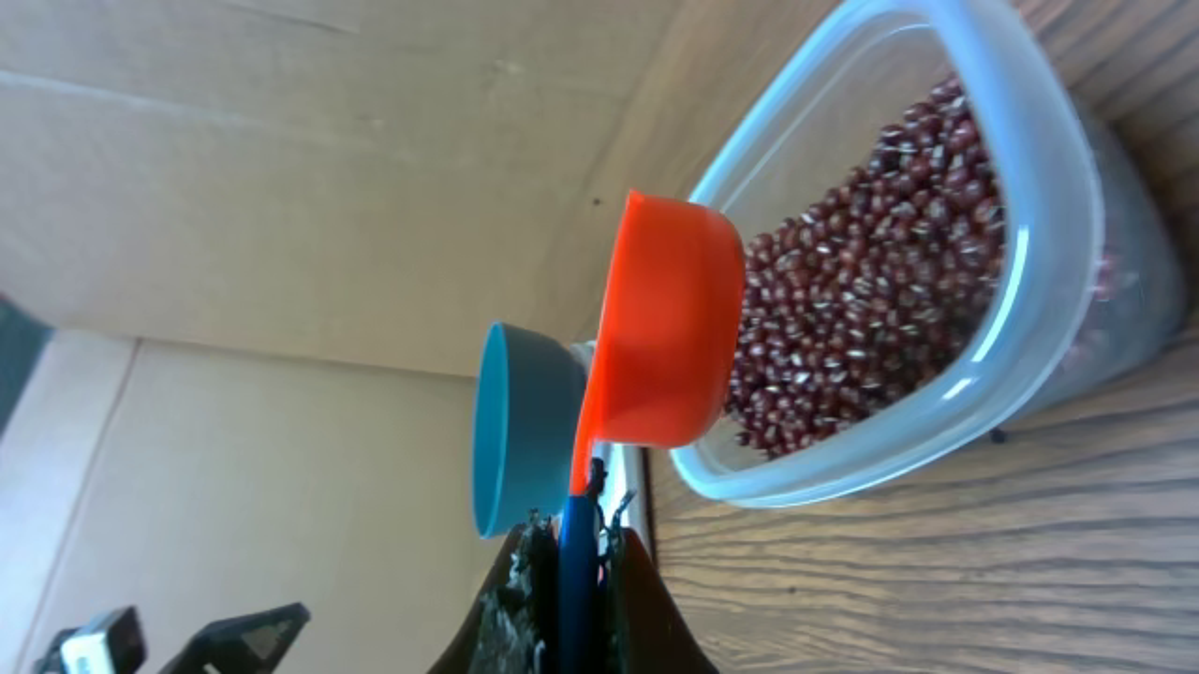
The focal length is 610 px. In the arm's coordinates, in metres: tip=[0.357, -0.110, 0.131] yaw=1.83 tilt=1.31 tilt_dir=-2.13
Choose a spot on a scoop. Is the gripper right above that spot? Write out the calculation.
Scoop: pixel (677, 274)
Where the gripper would land: (1169, 562)
Gap right in the picture: about -0.006 m
Gap up in the picture: about 0.055 m
Picture right, in the arm's axes = (cos(yaw), sin(yaw)) = (cos(1.83), sin(1.83)) = (-0.256, 0.967)
Picture up, in the arm's axes = (-sin(yaw), cos(yaw)) = (-0.967, -0.256)
Move = gap right * picture right + gap up * picture up = -0.006 * (-0.256, 0.967) + 0.055 * (-0.967, -0.256) = (-0.052, -0.020) m
Goal = tip + move = (0.357, -0.110) + (-0.052, -0.020) = (0.305, -0.130) m
Distance to move = sqrt((-0.052)^2 + (-0.020)^2) = 0.056 m
Lined up (within 0.02 m)? 0.056 >= 0.02, so no
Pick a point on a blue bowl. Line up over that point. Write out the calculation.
Blue bowl: pixel (531, 373)
Where the gripper would land: (1169, 562)
Gap right in the picture: about -0.298 m
Gap up in the picture: about 0.121 m
Picture right, in the arm's axes = (cos(yaw), sin(yaw)) = (cos(1.83), sin(1.83)) = (-0.256, 0.967)
Picture up, in the arm's axes = (-sin(yaw), cos(yaw)) = (-0.967, -0.256)
Move = gap right * picture right + gap up * picture up = -0.298 * (-0.256, 0.967) + 0.121 * (-0.967, -0.256) = (-0.041, -0.319) m
Goal = tip + move = (0.357, -0.110) + (-0.041, -0.319) = (0.316, -0.429) m
Distance to move = sqrt((-0.041)^2 + (-0.319)^2) = 0.322 m
Lined up to begin with (within 0.02 m)? 0.322 >= 0.02, so no
